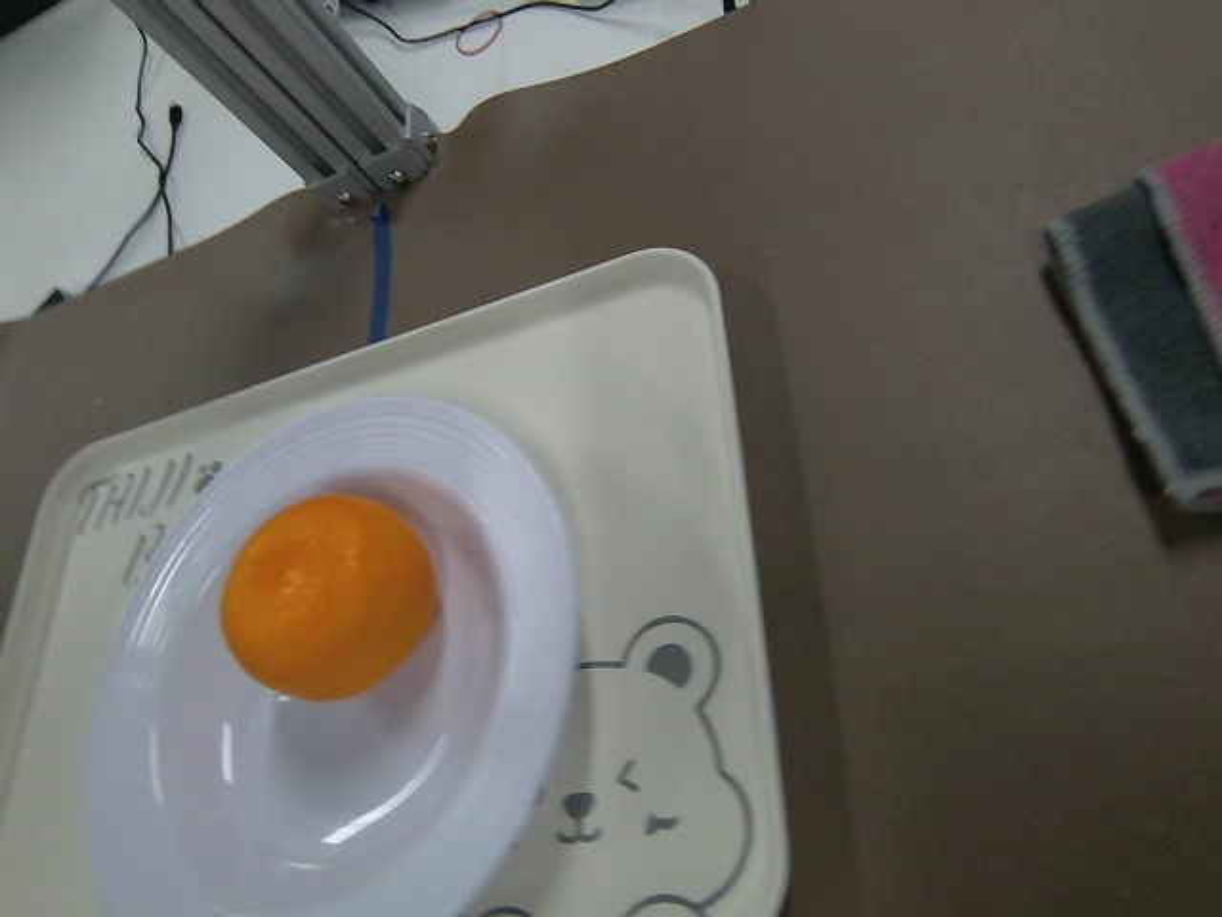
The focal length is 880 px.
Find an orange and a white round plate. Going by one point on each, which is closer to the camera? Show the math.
Orange: at (329, 600), depth ≈ 31.2 cm
White round plate: at (239, 797), depth ≈ 35.4 cm
Comparison: 31.2 < 35.4
Answer: orange
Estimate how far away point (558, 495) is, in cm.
35.0
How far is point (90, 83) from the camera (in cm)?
95.9
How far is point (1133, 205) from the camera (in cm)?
27.9
